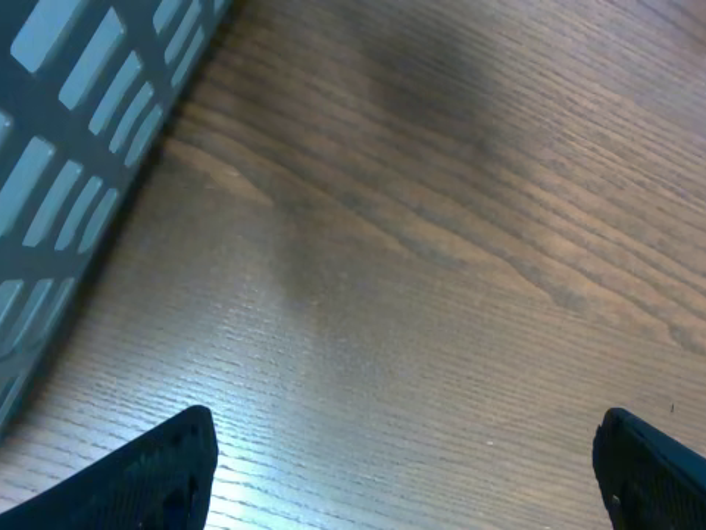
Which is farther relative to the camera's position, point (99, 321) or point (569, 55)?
point (569, 55)

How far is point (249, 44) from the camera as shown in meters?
0.251

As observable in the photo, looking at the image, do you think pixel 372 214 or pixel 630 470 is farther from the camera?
pixel 372 214

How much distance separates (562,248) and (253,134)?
180mm

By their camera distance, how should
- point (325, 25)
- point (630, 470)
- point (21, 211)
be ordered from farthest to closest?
point (325, 25) > point (21, 211) > point (630, 470)

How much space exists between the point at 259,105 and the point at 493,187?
0.132 m

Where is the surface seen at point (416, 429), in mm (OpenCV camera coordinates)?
(34, 86, 247)

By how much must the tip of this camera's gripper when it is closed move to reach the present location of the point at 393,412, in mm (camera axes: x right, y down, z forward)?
(12, 43, 151)

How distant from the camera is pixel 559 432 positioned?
0.256 metres

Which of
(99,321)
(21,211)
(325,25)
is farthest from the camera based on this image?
(325,25)

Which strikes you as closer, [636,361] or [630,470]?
[630,470]

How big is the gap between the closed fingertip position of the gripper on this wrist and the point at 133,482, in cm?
4.6

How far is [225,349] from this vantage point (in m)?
0.239

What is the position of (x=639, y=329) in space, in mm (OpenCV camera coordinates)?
(169, 38, 266)

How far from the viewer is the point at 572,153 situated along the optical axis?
269mm

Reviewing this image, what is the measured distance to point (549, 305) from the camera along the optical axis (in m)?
0.260

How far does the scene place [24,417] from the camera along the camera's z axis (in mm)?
227

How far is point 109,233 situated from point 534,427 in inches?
9.40

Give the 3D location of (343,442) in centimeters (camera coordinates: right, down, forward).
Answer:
(-0.4, 8.9, 24.2)

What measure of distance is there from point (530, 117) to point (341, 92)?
109 millimetres

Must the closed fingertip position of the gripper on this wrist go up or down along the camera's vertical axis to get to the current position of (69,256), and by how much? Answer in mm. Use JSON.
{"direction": "up", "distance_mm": 36}

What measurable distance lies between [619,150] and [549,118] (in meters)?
0.050

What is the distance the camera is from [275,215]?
0.246 m

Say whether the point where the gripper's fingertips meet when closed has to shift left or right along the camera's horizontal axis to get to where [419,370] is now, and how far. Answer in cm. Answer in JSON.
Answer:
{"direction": "right", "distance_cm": 2.7}

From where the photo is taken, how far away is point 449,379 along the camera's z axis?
251mm

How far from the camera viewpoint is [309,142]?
0.824ft

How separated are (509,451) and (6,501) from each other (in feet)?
0.778
